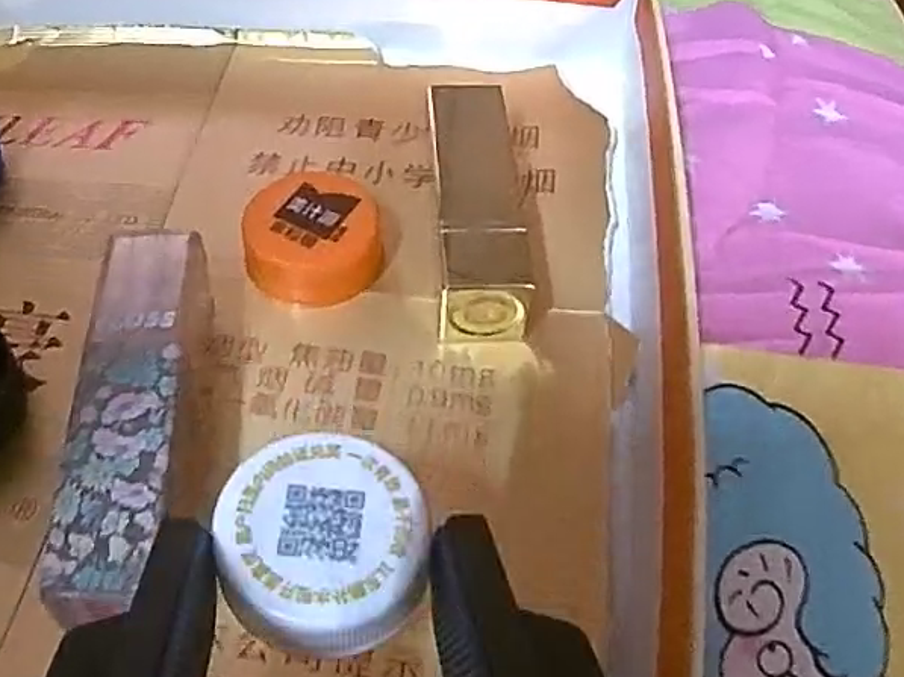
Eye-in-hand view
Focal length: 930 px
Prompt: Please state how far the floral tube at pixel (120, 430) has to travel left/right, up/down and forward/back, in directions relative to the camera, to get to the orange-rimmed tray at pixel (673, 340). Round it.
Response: Right: 4 inches / up: 1 inch / forward: 0 inches

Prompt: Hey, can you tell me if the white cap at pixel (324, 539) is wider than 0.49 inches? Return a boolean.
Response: True

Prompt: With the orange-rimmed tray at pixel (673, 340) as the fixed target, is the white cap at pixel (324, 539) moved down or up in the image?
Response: Up

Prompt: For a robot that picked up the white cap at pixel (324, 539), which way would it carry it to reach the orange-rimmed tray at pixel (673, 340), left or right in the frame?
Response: Right

